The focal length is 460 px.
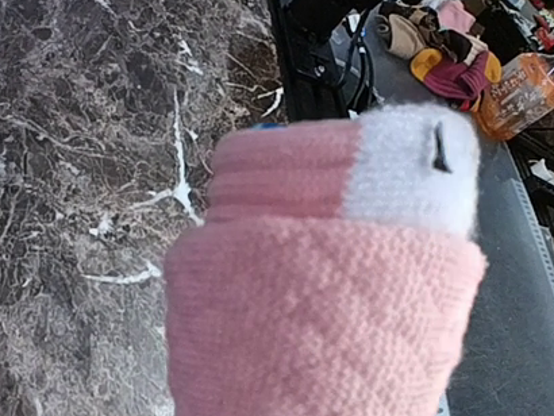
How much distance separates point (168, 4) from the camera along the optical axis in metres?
0.430

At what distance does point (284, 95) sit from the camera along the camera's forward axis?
1.506ft

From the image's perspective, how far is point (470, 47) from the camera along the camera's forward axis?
63.0 centimetres

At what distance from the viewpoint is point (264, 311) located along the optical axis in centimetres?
6.1

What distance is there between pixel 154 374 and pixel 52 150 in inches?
6.38

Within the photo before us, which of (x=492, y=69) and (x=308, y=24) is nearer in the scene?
(x=308, y=24)

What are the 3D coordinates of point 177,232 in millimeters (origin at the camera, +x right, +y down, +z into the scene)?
(-69, 17, 317)

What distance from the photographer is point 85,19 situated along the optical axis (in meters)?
0.360

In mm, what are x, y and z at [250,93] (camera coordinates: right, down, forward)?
(-25, -108, 432)

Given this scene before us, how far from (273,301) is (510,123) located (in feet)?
2.484

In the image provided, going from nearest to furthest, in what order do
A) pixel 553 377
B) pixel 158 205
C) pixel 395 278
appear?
1. pixel 395 278
2. pixel 158 205
3. pixel 553 377

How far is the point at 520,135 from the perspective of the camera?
79.7 cm

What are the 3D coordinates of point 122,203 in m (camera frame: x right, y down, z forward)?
(-0.105, -0.003, 0.303)

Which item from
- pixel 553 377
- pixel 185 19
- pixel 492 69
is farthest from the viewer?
pixel 492 69

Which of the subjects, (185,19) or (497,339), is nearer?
(185,19)

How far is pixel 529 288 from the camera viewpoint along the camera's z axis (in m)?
0.570

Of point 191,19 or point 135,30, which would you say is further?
point 191,19

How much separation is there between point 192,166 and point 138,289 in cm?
11.1

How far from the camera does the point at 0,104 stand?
0.918 ft

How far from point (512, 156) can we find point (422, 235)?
0.815m

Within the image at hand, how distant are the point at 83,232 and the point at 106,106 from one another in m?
0.108

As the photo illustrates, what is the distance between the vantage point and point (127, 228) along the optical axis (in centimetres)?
29.6

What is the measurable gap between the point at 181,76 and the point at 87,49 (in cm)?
8.7
